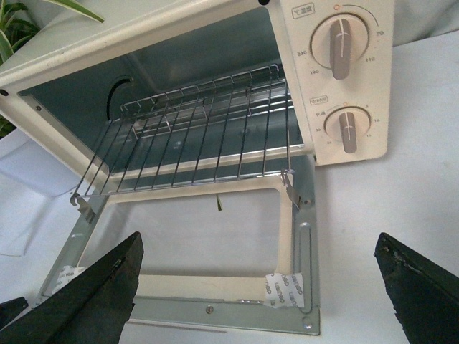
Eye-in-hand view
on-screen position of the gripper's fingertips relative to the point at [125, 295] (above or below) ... above
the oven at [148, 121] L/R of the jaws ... left
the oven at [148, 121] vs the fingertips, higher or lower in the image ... higher
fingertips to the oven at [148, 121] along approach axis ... 33.9 cm
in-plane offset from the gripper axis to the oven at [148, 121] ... left: 13.2 cm and down: 7.6 cm
